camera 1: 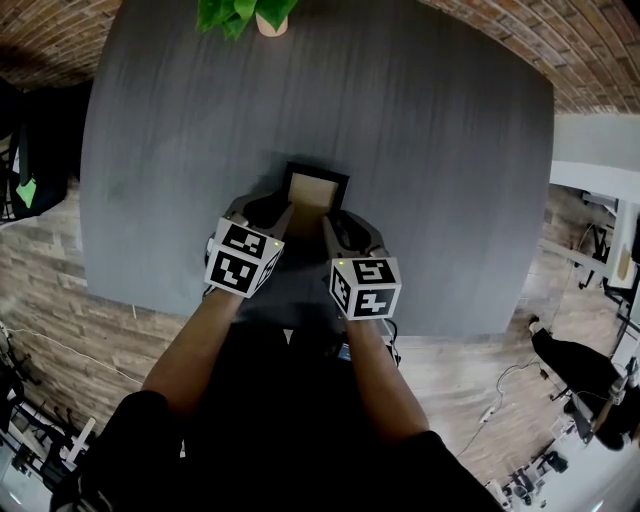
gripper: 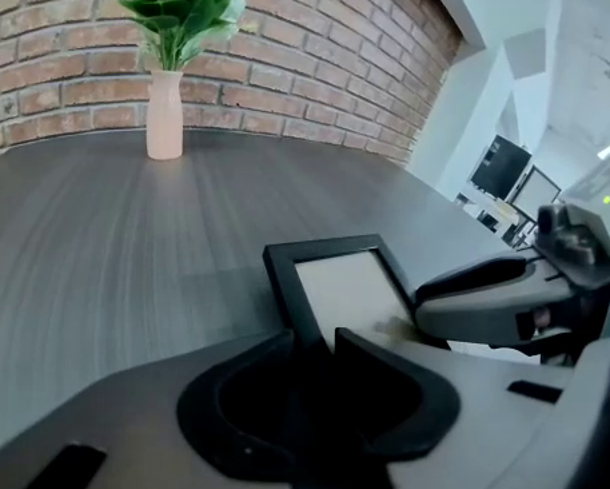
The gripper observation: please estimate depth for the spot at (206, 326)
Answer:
12.1 centimeters.
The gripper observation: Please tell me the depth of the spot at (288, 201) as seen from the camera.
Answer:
27.0 centimeters.
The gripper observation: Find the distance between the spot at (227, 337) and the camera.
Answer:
12.0 centimeters.
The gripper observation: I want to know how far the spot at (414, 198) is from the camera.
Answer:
45.6 centimeters.
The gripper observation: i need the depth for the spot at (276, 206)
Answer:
25.2 centimeters.
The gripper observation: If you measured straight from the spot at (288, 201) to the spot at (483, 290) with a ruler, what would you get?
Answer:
23.4 centimeters.
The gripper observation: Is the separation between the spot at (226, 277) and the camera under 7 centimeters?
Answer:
No.
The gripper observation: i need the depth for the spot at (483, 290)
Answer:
10.0 centimeters.
